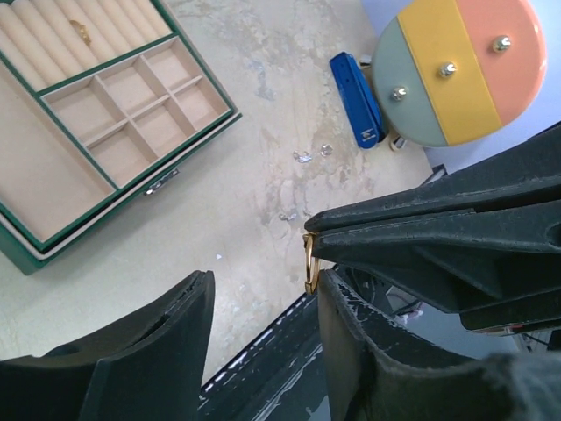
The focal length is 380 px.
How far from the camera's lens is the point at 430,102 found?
585 millimetres

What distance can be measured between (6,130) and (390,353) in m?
0.297

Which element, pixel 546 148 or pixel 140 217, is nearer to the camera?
pixel 546 148

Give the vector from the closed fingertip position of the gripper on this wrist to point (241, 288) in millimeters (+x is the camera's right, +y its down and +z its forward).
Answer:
(-36, 58, 260)

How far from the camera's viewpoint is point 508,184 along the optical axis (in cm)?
12.3

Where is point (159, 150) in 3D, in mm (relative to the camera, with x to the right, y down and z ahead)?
(-106, -53, 333)

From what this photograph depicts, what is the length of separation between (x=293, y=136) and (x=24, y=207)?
1.097ft

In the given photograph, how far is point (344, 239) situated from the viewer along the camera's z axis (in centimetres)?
13.1

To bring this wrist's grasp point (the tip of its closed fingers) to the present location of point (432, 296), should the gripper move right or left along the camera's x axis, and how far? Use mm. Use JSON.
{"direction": "right", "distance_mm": 70}

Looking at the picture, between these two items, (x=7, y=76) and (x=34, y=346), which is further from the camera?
(x=34, y=346)

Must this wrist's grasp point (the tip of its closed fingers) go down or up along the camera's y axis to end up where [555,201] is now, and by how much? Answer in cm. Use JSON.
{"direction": "up", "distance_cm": 2.9}

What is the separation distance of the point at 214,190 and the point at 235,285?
0.343ft

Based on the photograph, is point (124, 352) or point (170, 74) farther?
point (170, 74)

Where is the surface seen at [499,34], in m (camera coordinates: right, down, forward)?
(0.298, -0.239, 0.506)

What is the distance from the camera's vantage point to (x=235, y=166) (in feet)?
1.437

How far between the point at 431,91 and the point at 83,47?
19.05 inches

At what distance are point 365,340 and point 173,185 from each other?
33.3 centimetres

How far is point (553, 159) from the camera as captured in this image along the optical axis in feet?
0.393

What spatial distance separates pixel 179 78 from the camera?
0.362m

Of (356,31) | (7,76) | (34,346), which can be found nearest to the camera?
(7,76)

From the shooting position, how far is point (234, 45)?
477mm

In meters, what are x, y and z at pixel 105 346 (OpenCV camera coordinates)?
(-0.034, 0.027, 0.074)

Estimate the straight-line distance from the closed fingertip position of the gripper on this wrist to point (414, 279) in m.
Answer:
0.062

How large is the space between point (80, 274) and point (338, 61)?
480mm

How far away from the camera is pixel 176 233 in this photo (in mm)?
372

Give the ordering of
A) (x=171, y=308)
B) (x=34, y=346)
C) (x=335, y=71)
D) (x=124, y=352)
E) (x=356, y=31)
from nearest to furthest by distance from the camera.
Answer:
(x=124, y=352) < (x=171, y=308) < (x=34, y=346) < (x=335, y=71) < (x=356, y=31)

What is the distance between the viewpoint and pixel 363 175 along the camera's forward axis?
0.598m
